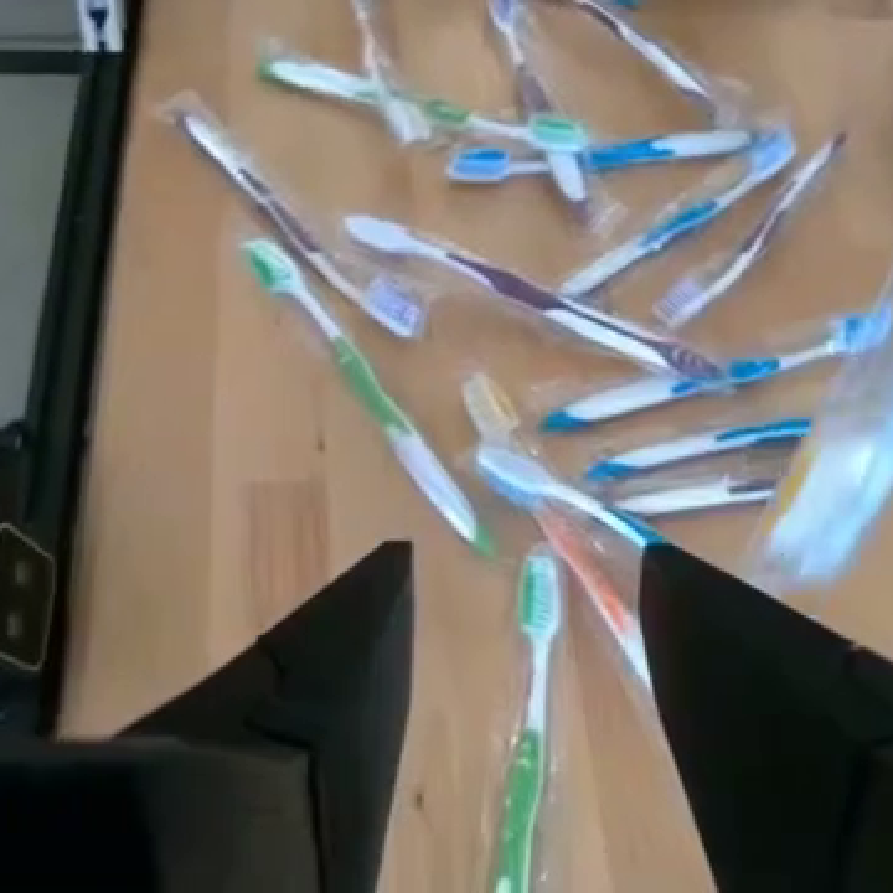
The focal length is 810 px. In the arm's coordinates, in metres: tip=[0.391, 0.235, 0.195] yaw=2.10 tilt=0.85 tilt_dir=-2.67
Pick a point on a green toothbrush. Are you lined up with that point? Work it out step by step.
Green toothbrush: pixel (527, 775)
Spot straight below the gripper: (453, 759)
Offset right in the picture ≈ 0.027 m
Offset up in the picture ≈ -0.005 m
Picture right, in the arm's axes = (cos(yaw), sin(yaw)) = (cos(2.10), sin(2.10)) = (-0.505, 0.863)
Picture up, in the arm's axes = (-sin(yaw), cos(yaw)) = (-0.863, -0.505)
Move = offset right · picture right + offset up · picture up = 0.027 · (-0.505, 0.863) + (-0.005) · (-0.863, -0.505) = (-0.009, 0.026) m
Goal = tip + move = (0.391, 0.235) + (-0.009, 0.026) = (0.382, 0.261) m
Length of the move = √((-0.009)² + 0.026²) = 0.028 m
Lined up (within 0.02 m)? 0.028 ≥ 0.02, so no
